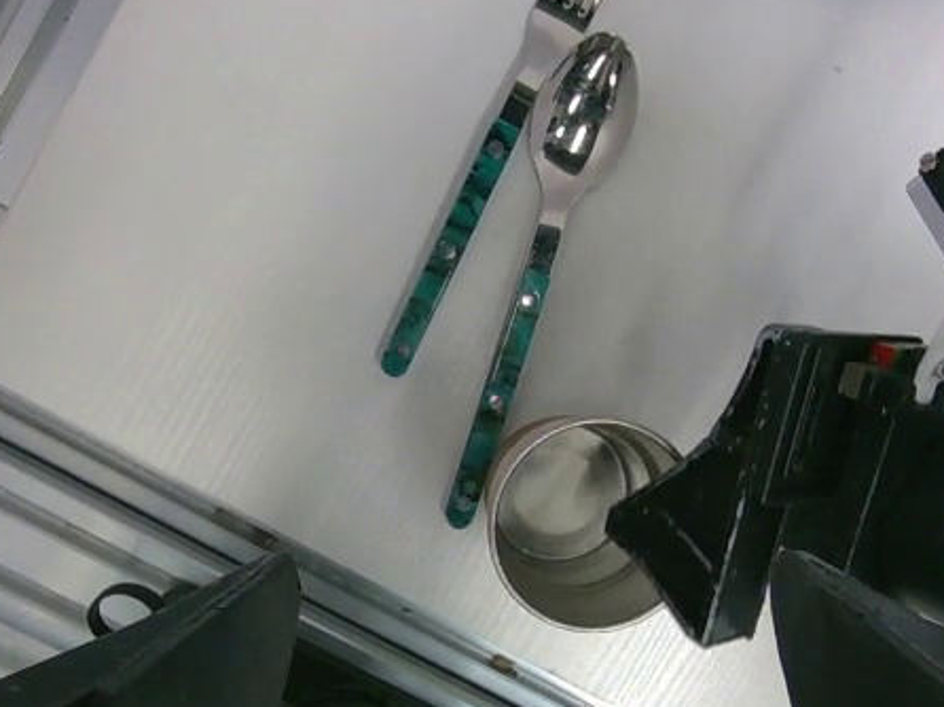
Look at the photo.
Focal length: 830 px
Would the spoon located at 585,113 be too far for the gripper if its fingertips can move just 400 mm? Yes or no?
no

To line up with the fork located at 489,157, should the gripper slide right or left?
left

